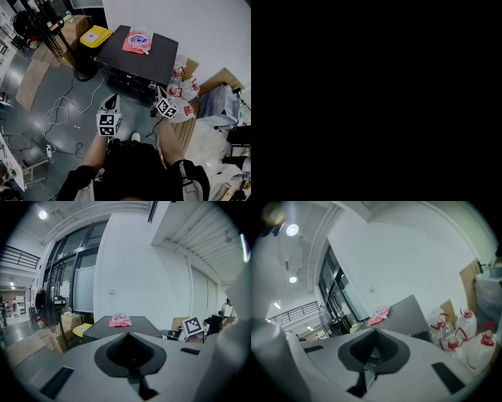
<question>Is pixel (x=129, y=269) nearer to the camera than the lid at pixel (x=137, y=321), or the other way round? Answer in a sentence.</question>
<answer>In this photo, of the lid at pixel (x=137, y=321) and pixel (x=129, y=269), the one closer to the camera is the lid at pixel (x=137, y=321).</answer>
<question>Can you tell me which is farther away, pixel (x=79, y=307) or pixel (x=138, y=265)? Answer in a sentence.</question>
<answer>Out of pixel (x=79, y=307) and pixel (x=138, y=265), the one further from the camera is pixel (x=79, y=307).</answer>
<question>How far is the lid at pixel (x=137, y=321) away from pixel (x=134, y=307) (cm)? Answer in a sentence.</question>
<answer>distance from the lid at pixel (x=137, y=321) to pixel (x=134, y=307) is roughly 44 cm</answer>
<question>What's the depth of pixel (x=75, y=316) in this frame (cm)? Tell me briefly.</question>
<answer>Pixel (x=75, y=316) is at a depth of 105 cm.</answer>
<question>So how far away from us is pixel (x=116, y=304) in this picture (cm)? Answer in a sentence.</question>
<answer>By my estimate, pixel (x=116, y=304) is 108 cm from the camera.</answer>
